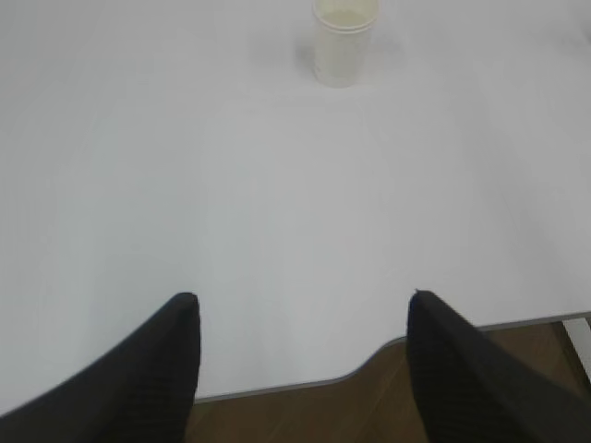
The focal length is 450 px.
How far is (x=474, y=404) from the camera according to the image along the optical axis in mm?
82

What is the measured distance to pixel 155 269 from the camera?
0.34 metres

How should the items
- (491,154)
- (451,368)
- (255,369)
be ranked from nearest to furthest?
1. (451,368)
2. (255,369)
3. (491,154)

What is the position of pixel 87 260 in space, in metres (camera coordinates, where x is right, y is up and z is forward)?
(-0.158, -0.041, 0.346)

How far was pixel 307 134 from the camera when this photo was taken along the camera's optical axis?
1.389ft

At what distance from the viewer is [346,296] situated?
335 mm

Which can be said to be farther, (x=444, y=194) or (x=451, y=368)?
(x=444, y=194)

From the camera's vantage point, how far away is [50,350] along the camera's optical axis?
31.0cm

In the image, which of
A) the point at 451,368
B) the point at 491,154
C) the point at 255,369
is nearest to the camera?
the point at 451,368

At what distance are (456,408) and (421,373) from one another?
1.7cm

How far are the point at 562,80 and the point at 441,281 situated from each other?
0.918 feet

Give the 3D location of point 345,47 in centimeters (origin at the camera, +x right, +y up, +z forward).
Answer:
(4.5, 14.4, 41.3)

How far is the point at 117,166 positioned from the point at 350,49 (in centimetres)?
23.2

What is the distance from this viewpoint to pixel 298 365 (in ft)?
1.01

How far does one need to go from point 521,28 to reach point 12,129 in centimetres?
54.0

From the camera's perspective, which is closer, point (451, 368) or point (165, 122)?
point (451, 368)

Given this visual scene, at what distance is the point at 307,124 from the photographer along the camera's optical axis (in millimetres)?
431

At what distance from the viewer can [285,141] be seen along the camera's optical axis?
16.44 inches

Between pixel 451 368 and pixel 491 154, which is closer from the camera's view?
pixel 451 368

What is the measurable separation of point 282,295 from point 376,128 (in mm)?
189

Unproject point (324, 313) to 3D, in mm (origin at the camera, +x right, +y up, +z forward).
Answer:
(21, -77, 328)

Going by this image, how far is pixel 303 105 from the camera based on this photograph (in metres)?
0.44

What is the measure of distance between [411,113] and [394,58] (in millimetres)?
80
